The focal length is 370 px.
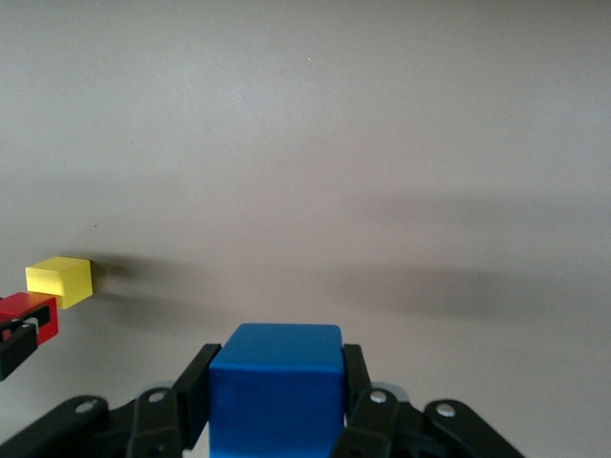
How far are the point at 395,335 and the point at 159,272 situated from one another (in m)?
0.30

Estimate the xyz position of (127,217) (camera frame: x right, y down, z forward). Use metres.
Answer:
(-0.224, -0.017, 0.457)

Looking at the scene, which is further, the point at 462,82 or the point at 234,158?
the point at 234,158

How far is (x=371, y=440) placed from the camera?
0.09 m

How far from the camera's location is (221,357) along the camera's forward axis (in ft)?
0.46

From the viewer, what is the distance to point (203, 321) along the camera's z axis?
1.555 ft

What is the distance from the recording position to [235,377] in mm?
134

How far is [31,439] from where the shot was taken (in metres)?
0.09

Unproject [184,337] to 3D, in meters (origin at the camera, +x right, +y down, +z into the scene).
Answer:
(-0.162, 0.141, 0.484)

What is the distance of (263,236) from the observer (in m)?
0.44

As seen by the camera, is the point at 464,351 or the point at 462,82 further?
the point at 464,351

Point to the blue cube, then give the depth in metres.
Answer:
(275, 386), 0.134 metres

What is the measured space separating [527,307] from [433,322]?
10.2 cm

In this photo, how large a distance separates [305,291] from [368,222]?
0.11m

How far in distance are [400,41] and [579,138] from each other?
20.2cm

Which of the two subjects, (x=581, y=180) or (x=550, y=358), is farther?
(x=550, y=358)

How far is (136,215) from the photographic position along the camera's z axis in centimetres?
45.5

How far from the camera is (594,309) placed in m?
0.40
